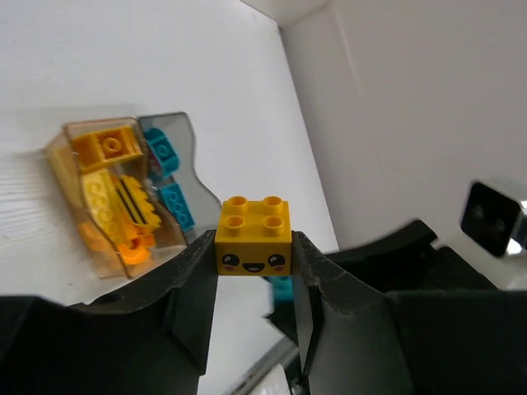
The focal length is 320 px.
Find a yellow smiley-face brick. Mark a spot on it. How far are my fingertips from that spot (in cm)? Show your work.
Where the fingertips would meet: pixel (253, 237), depth ≈ 14.9 cm
Yellow smiley-face brick: pixel (253, 240), depth ≈ 12.9 cm
Forward = object depth − fingertip depth = 12.9 − 14.9 = -2.0 cm
Right of the fingertips ≈ 0.1 cm
Down from the fingertips ≈ -0.1 cm
Straight-line distance = √(forward² + right² + down²) = √((-2.0)² + 0.1² + (-0.1)²) = 2.0 cm
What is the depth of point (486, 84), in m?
0.66
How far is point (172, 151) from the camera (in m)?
0.42
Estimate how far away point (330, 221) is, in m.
0.84
